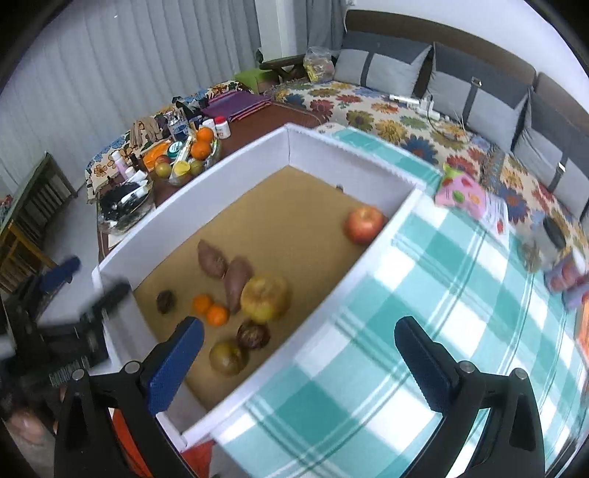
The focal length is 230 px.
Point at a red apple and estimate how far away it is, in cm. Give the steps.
Location: (364, 221)
Endpoints: (349, 239), (377, 208)
Apparent span = √((377 − 349)² + (239 − 208)²) = 42 px
Physical span ≈ 6.5 cm
Distance from the camera = focal length × physical span / apparent span = 230 × 6.5 / 42 = 35.6 cm
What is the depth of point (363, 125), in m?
0.814
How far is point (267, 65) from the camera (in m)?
0.987
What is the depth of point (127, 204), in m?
0.520
